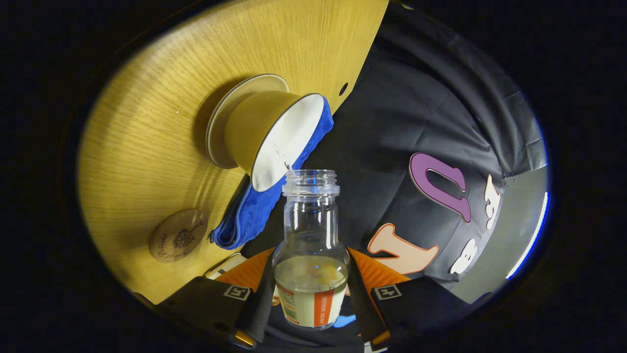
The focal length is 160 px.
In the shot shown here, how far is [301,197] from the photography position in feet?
0.308

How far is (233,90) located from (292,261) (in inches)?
5.93

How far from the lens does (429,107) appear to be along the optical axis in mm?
395

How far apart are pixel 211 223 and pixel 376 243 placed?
42.4 cm

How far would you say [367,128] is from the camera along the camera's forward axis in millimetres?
506

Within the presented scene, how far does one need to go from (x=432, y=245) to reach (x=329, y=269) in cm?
52.8

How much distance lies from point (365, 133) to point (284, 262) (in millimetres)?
520

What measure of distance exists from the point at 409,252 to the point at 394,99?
59.4 centimetres

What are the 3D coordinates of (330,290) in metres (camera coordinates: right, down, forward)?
(0.011, 0.083, 0.079)

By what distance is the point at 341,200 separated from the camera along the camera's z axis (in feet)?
1.485

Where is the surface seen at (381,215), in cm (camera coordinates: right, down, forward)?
(20.0, 12.0, 42.7)

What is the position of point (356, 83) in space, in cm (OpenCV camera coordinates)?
(16.0, -41.5, 47.1)

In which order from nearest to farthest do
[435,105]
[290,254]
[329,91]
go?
[290,254] < [329,91] < [435,105]

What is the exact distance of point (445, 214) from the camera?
40.9cm

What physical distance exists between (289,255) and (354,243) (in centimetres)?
38.6

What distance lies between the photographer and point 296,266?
0.086m

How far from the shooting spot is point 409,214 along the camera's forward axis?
419 millimetres

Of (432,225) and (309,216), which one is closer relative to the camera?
(309,216)

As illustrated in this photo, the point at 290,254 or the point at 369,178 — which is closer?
the point at 290,254

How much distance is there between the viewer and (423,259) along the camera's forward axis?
1.220 ft

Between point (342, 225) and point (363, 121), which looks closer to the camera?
point (342, 225)

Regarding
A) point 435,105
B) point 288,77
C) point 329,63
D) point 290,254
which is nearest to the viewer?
point 290,254

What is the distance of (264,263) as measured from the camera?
9.8cm
